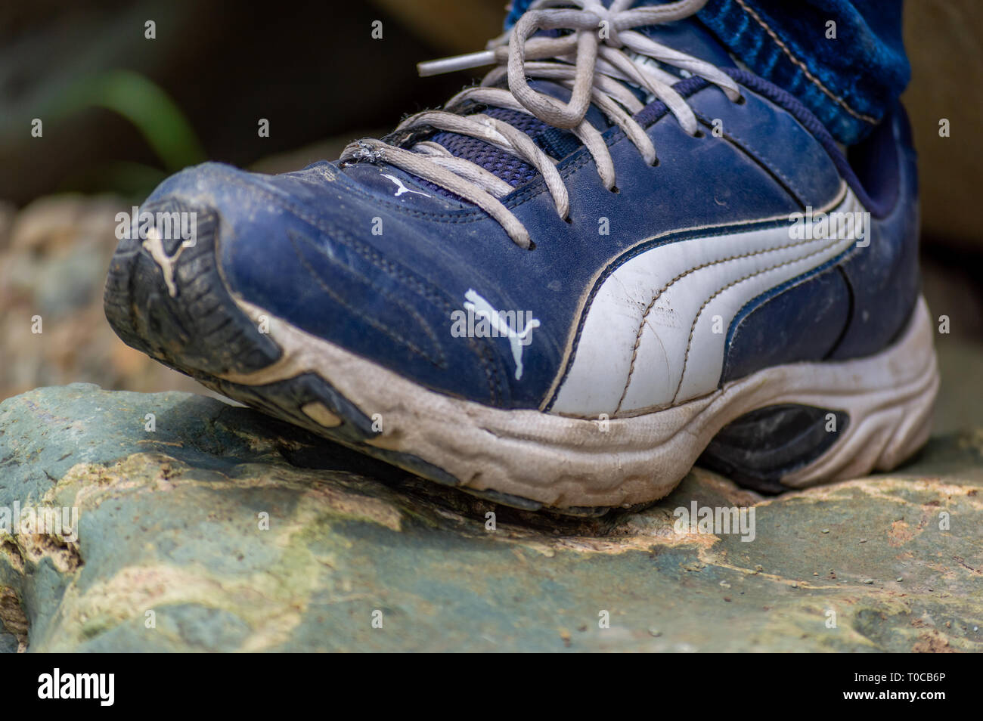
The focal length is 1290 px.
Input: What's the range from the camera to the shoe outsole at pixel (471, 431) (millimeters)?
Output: It's 383 mm away.
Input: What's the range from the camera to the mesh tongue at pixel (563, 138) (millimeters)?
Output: It's 437 mm away.
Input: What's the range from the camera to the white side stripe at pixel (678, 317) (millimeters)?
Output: It's 424 mm away.
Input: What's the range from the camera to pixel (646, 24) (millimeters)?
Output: It's 465 mm away.
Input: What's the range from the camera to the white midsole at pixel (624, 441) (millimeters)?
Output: It's 412 mm away.
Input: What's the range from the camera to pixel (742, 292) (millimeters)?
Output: It's 444 mm away.
